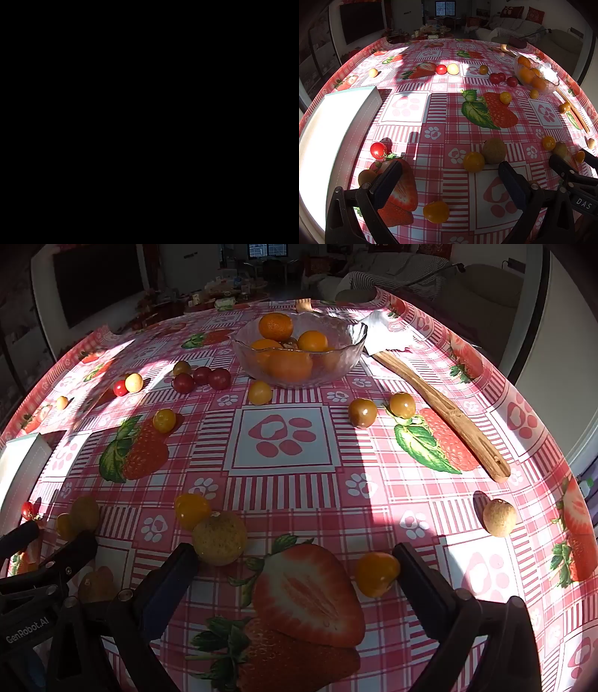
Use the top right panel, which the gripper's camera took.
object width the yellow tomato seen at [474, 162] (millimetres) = 20
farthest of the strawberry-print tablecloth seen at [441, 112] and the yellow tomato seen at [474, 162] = strawberry-print tablecloth
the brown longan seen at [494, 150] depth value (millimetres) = 103
